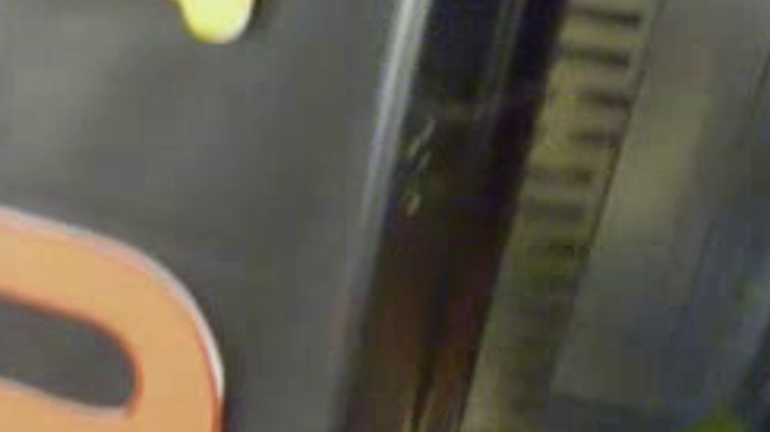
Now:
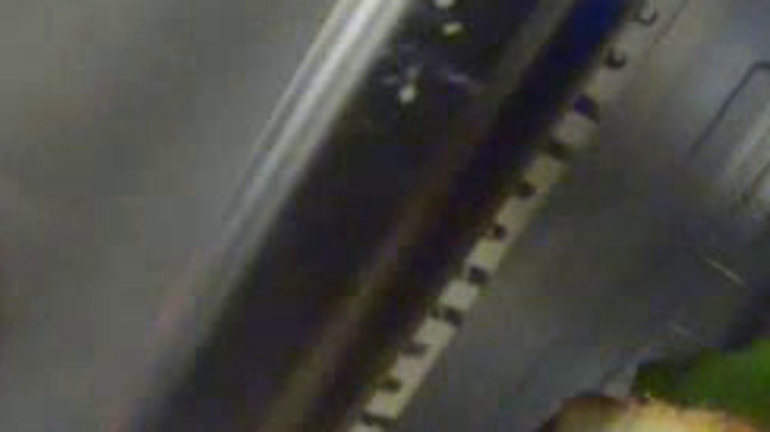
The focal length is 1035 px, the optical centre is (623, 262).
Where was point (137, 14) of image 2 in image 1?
[272, 77]
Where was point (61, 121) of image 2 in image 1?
[238, 187]
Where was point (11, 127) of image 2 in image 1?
[194, 205]
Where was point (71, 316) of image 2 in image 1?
[294, 354]
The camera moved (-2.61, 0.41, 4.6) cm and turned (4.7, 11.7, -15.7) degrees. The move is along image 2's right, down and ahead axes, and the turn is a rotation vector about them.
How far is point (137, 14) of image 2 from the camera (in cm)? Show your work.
In image 1: (272, 77)
Lens distortion: too large to triangulate
Estimated depth: about 50.0 cm
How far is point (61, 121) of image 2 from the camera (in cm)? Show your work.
In image 1: (238, 187)
Lens distortion: too large to triangulate
Estimated depth: about 51.5 cm
